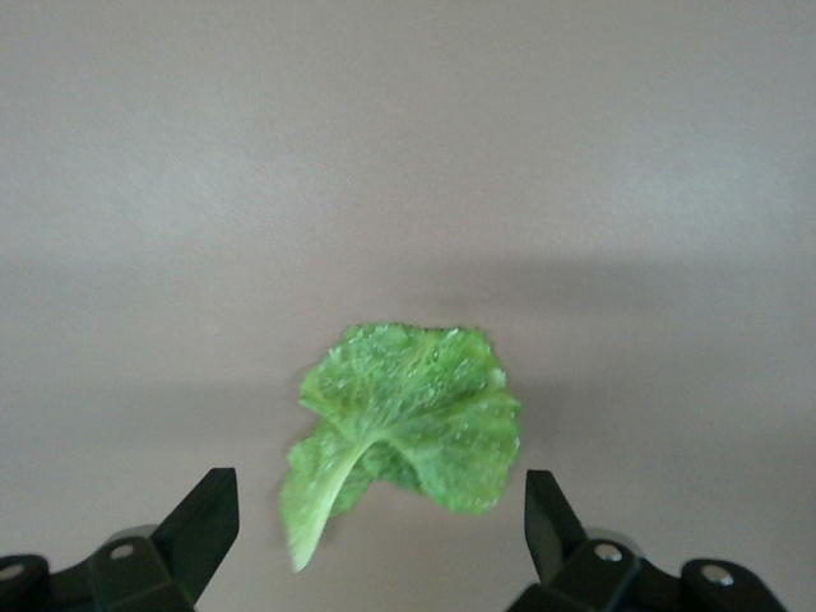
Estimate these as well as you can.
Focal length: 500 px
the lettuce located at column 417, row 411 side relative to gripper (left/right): Right
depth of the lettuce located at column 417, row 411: 29.3 cm
